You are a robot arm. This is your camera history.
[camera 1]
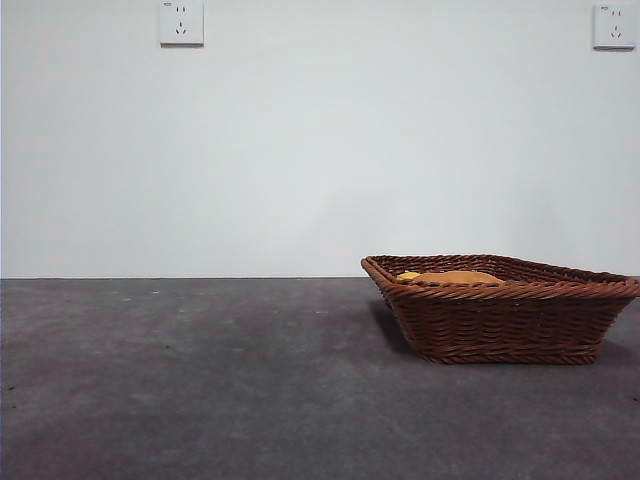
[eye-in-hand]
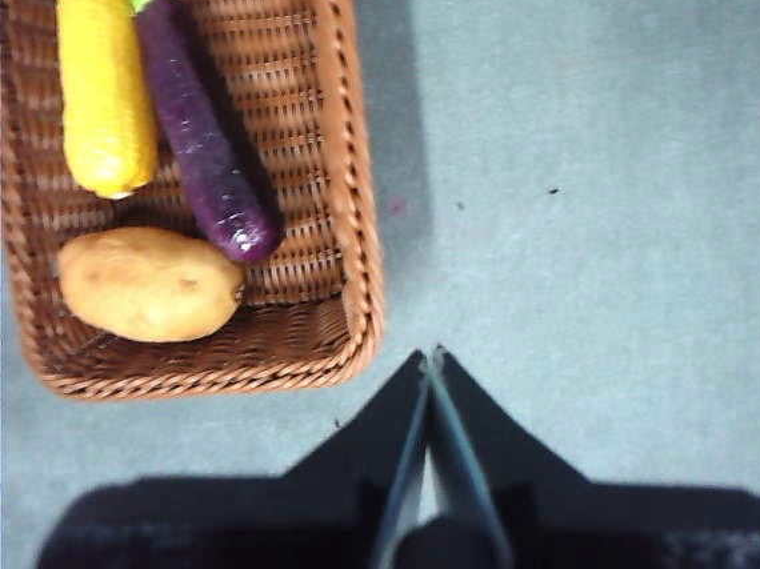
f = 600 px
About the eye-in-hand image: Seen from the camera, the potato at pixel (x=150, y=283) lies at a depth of thirty centimetres.
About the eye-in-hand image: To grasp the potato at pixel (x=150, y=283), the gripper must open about six centimetres.
